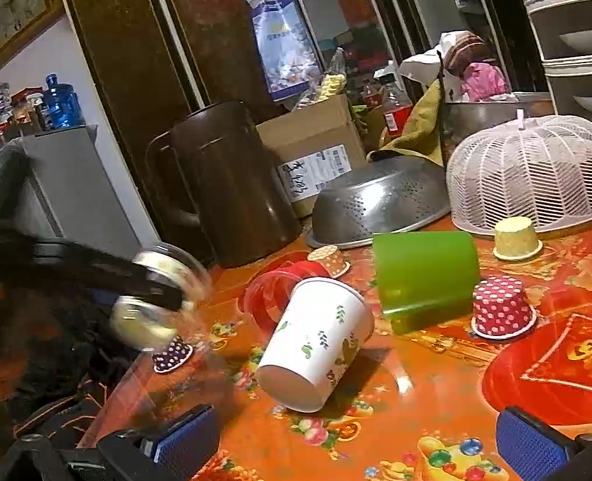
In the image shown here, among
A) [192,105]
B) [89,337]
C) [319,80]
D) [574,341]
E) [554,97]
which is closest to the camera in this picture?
[574,341]

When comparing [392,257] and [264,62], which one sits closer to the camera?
[392,257]

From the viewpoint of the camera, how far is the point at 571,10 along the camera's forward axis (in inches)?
17.21

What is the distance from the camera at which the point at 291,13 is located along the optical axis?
1128 mm

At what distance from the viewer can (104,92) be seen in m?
1.279

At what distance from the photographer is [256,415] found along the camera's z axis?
322 millimetres

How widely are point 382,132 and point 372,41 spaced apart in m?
0.513

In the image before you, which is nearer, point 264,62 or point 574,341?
point 574,341

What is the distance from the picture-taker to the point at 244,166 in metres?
0.686

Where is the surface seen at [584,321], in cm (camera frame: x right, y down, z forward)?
(20.6, 5.3, 25.9)

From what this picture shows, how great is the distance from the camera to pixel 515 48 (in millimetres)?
1099

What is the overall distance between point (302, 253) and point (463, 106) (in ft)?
1.283

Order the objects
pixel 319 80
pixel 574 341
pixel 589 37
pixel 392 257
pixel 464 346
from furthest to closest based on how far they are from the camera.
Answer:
pixel 319 80 > pixel 589 37 > pixel 392 257 > pixel 464 346 > pixel 574 341

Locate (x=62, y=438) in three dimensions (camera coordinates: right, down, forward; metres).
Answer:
(-0.599, 0.454, 0.885)

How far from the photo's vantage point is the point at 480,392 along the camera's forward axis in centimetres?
24.7

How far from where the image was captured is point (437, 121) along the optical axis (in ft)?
2.369

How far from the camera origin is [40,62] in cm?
175.8

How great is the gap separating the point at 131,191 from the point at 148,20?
91.9cm

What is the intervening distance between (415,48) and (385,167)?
0.727 meters

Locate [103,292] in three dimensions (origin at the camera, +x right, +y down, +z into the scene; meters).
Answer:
(-0.125, 0.029, 0.260)

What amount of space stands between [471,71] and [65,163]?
1522mm

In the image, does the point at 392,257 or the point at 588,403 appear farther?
the point at 392,257

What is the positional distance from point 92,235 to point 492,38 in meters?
1.577
